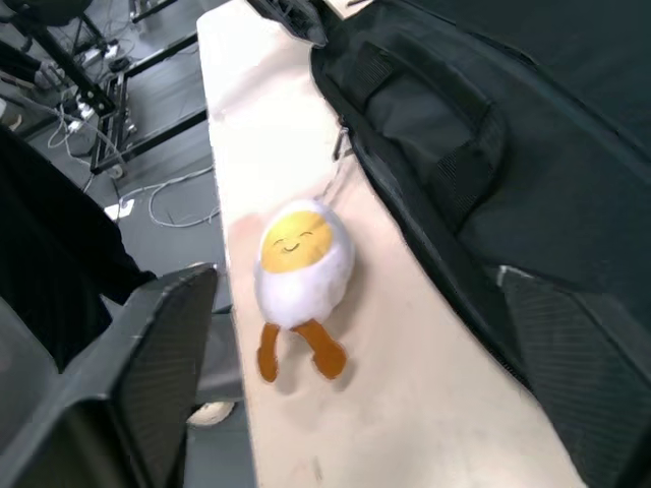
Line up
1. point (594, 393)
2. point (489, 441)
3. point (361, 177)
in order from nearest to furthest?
point (594, 393) < point (489, 441) < point (361, 177)

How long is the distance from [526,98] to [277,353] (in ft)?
0.680

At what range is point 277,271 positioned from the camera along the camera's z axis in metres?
0.229

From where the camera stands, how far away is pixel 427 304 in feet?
0.738

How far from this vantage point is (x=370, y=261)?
256 millimetres

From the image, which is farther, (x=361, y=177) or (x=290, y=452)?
(x=361, y=177)

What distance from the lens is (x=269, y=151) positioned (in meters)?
0.366

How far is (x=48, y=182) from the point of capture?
80.3 cm

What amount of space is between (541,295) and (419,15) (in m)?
0.300

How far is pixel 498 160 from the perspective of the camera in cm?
19.8

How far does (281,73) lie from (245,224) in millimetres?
197

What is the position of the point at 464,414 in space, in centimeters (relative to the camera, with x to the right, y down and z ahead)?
(6.7, 8.0, 18.8)

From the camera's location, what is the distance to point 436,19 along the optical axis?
298 mm

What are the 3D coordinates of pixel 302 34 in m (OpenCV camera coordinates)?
(-0.019, -0.187, 0.349)

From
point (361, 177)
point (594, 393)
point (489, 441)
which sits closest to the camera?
point (594, 393)

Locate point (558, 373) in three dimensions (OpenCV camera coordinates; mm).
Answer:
(47, 26, 79)

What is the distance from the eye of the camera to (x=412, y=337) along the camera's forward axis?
0.218m

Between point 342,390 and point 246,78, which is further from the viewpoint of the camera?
point 246,78

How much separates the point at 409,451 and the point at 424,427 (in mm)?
13

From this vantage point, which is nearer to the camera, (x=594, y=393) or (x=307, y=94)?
(x=594, y=393)

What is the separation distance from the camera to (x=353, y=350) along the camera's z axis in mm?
229

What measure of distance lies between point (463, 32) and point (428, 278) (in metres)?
0.179
